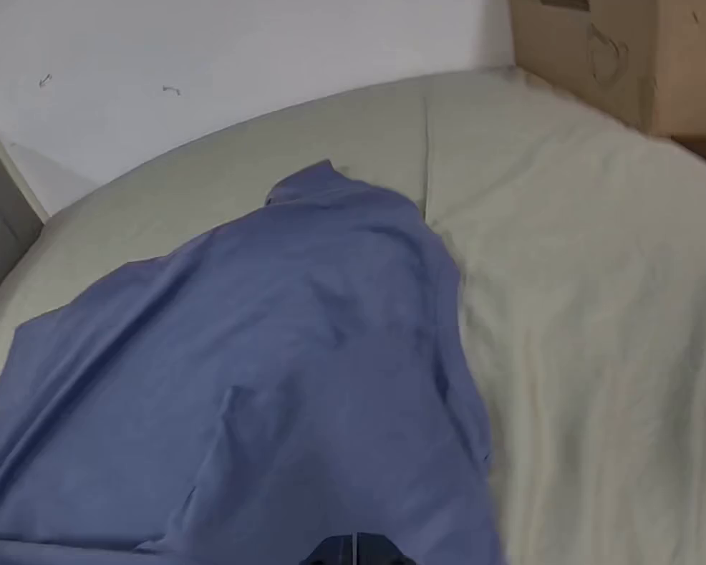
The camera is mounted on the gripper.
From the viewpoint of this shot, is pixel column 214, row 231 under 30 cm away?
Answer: No
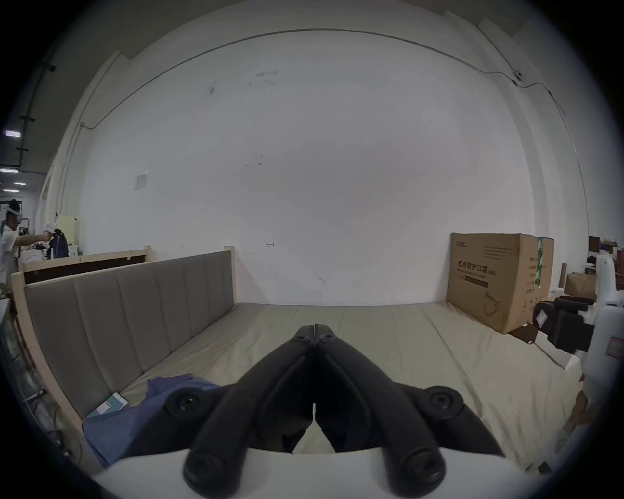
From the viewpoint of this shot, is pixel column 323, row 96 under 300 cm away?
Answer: Yes
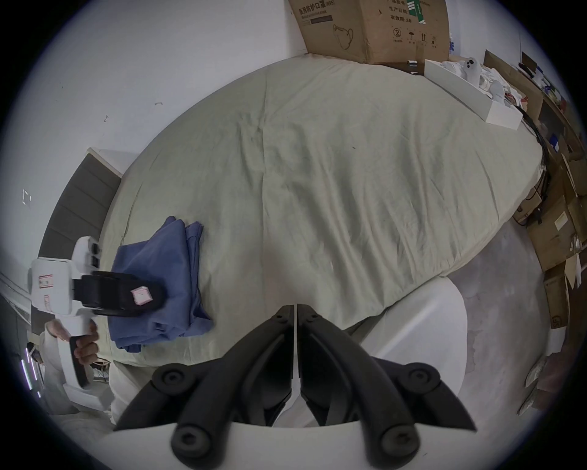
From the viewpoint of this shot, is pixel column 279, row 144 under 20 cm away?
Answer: No
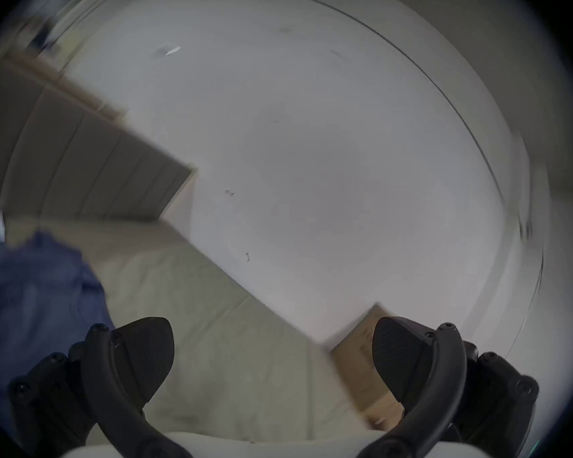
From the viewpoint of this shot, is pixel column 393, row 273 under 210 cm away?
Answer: Yes
